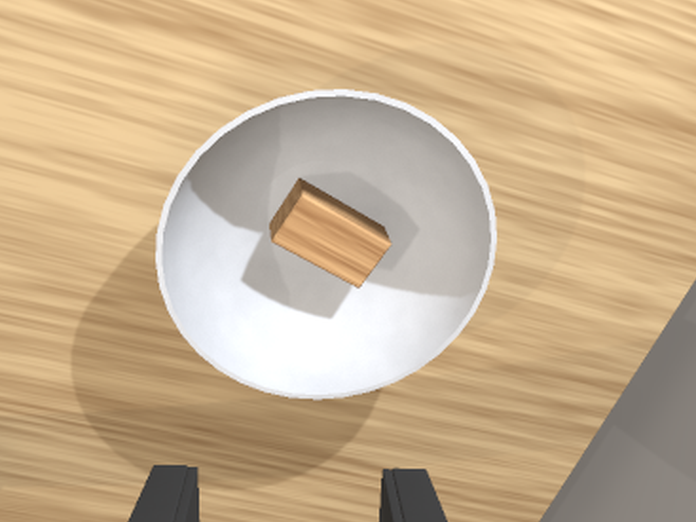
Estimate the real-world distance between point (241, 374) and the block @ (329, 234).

91 mm

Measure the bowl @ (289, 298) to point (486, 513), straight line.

247 mm

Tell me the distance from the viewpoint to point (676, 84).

437 mm

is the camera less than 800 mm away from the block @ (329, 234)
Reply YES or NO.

YES

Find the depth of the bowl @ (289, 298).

454 mm

